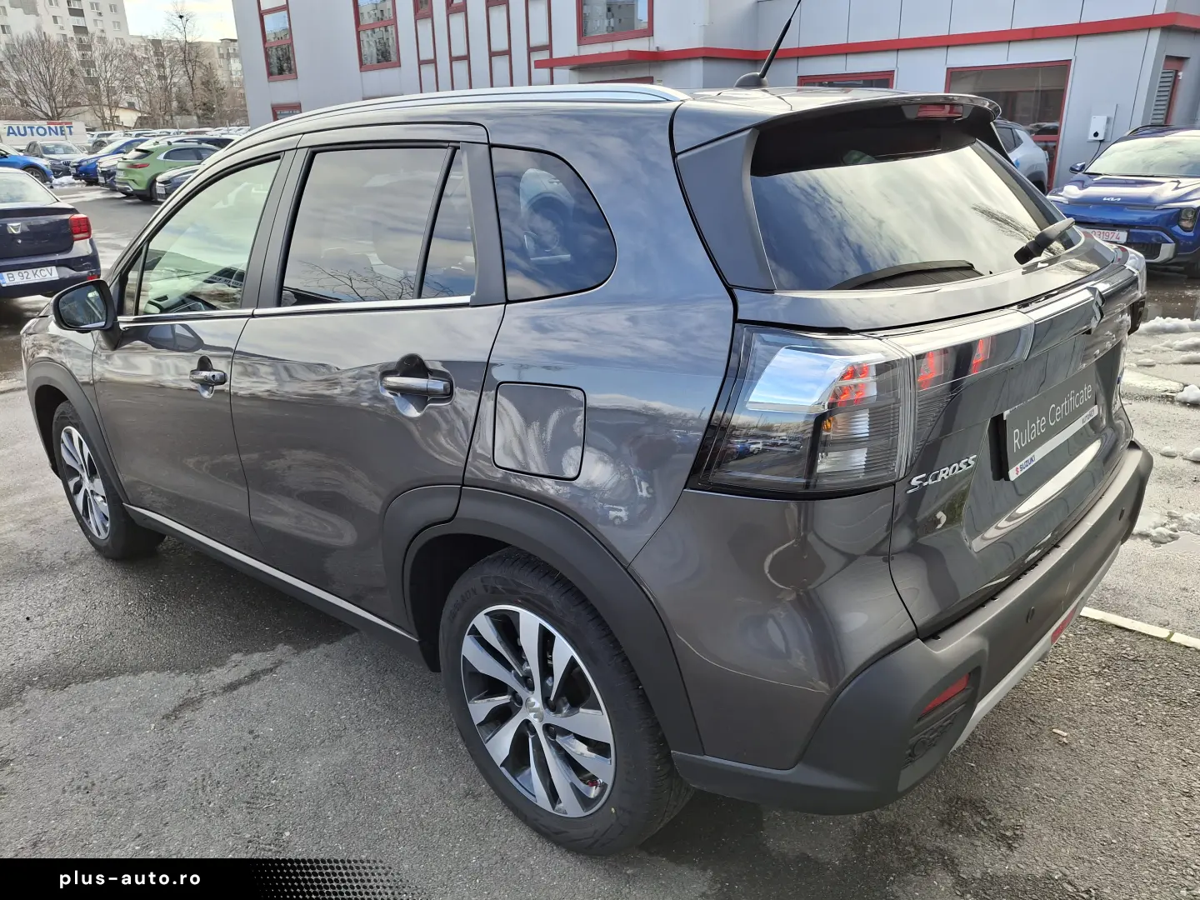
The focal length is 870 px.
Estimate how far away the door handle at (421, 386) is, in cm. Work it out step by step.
Edge pixels: (380, 384), (452, 388)
Actual span ≈ 14.8 cm
Apparent span = √((452 - 380)² + (388 - 384)²) = 72 px
Distance from the camera = focal length · actual span / apparent span = 870 · 14.8 / 72 = 178.8 cm
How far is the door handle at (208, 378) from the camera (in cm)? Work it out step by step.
Edge pixels: (189, 378), (227, 378)
Actual span ≈ 10.7 cm
Apparent span = 227 - 189 = 38 px
Distance from the camera = focal length · actual span / apparent span = 870 · 10.7 / 38 = 245.0 cm
